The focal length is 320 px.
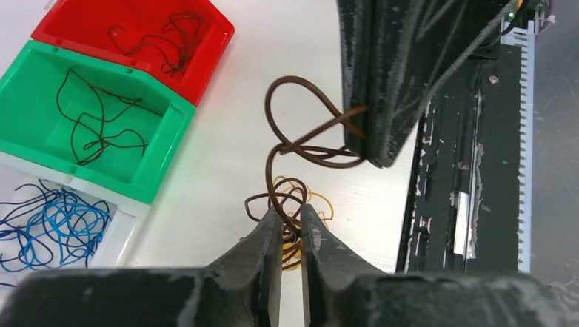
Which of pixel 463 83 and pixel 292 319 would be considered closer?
pixel 292 319

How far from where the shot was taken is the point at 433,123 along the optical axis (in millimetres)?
385

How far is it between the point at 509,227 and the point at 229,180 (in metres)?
0.313

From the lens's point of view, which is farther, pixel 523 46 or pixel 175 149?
pixel 523 46

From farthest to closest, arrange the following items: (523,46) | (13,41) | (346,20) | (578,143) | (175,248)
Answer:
(13,41) > (523,46) > (578,143) > (175,248) > (346,20)

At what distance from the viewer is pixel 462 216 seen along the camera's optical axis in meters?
0.346

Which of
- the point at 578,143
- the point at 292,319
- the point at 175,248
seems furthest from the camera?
the point at 578,143

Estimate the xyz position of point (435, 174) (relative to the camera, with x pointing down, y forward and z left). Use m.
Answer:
(0.013, 0.363, -0.168)

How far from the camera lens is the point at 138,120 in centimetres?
39.3

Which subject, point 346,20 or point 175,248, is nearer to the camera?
point 346,20

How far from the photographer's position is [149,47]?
431 millimetres

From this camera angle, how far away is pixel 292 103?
400mm

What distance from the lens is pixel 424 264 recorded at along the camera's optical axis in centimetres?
33.1

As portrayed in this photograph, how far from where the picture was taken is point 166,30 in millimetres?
430

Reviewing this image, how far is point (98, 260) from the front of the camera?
30.1 cm

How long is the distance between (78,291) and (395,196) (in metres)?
0.354

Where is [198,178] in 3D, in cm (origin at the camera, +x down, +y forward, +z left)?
(1.8, 37.1, 10.5)

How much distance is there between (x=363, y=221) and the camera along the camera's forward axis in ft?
1.144

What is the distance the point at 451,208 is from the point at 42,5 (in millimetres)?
611

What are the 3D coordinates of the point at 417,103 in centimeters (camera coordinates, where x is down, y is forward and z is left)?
(-1.8, 9.7, -3.9)

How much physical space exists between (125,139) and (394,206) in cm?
32.4

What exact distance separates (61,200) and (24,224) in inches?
1.69

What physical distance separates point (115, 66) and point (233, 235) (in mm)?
215
